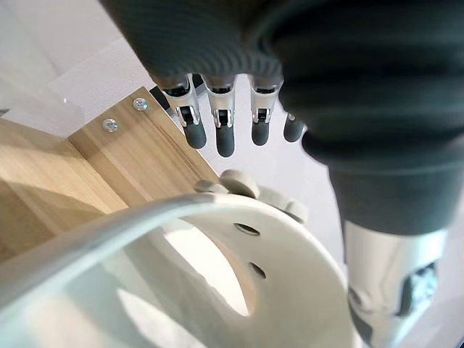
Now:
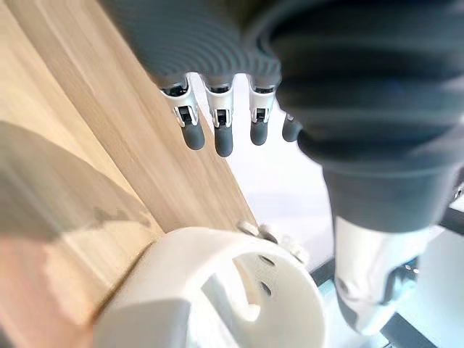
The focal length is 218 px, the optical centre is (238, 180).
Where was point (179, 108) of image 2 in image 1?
on the gripper
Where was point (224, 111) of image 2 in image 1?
on the gripper
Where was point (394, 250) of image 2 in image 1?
on the gripper
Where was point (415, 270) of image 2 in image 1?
on the gripper
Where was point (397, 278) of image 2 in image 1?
on the gripper
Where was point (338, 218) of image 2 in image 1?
on the gripper
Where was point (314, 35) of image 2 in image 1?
on the gripper
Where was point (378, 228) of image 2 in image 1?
on the gripper
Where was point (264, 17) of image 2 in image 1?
on the gripper
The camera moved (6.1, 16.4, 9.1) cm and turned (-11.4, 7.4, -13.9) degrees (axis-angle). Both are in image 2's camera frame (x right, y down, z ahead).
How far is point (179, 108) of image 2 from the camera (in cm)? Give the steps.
In image 1: it moves with the camera, so can't triangulate
Depth ≈ 11.2 cm
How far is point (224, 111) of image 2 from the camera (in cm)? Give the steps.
In image 1: it moves with the camera, so can't triangulate
Depth ≈ 11.9 cm
